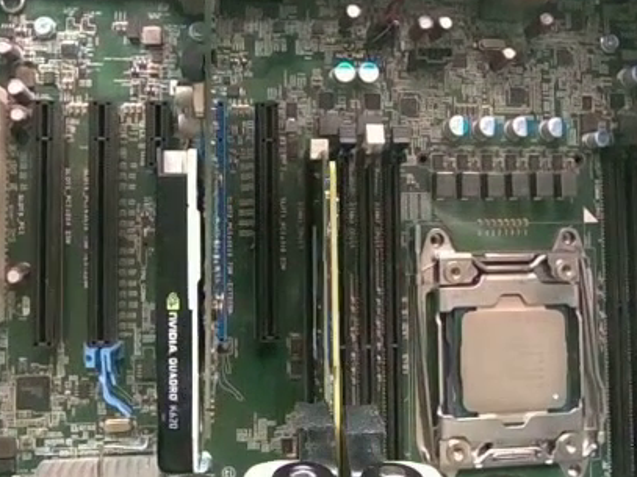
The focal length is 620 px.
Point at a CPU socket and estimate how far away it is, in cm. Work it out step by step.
Position in the image: (509, 382)
Opposite edges: (509, 254), (509, 465)
Apparent size = 465 - 254 = 211 px
Physical size ≈ 8.3 cm
Distance = focal length · physical size / apparent size = 620 · 8.3 / 211 = 24.4 cm
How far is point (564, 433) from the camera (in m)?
0.24
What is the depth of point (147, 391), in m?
0.23
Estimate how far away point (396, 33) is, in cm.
24.8
